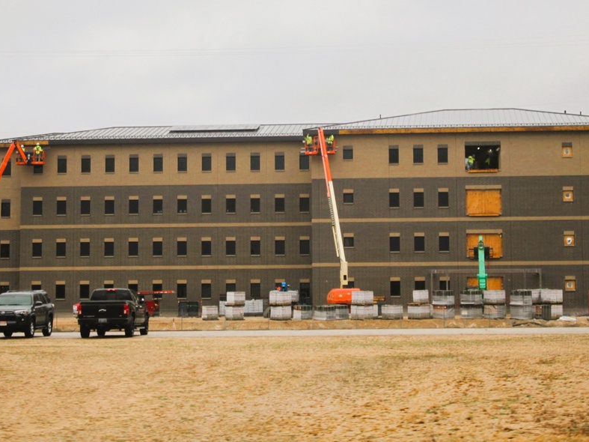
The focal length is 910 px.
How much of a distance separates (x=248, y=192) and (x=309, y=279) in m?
9.00

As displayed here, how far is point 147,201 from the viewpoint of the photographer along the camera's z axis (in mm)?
77882

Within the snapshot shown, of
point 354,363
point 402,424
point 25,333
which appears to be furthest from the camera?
point 25,333

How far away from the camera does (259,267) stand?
77.2 metres

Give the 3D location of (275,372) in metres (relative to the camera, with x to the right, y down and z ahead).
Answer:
(-0.43, 3.47, 20.86)

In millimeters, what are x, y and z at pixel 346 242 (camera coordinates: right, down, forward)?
(4210, 1716, 73449)

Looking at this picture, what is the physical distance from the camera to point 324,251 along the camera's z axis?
2895 inches

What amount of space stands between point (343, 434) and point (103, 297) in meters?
28.0

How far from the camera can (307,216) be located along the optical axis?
254 ft

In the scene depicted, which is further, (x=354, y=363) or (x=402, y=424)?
(x=354, y=363)

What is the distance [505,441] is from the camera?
11.3 meters

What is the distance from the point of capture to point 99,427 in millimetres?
13530

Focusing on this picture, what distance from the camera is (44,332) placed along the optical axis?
40.0 meters

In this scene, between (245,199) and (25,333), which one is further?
(245,199)

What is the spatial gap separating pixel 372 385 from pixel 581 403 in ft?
18.0

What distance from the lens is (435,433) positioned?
478 inches

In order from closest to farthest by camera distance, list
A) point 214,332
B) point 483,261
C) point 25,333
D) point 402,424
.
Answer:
point 402,424 → point 25,333 → point 214,332 → point 483,261

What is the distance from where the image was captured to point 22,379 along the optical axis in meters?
19.1

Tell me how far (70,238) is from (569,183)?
41.7m

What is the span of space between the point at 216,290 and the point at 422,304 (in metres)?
21.4

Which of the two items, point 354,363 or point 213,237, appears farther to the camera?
point 213,237

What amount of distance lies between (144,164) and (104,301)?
4199 cm

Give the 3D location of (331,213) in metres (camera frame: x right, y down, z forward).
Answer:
(2.84, -0.55, 70.79)
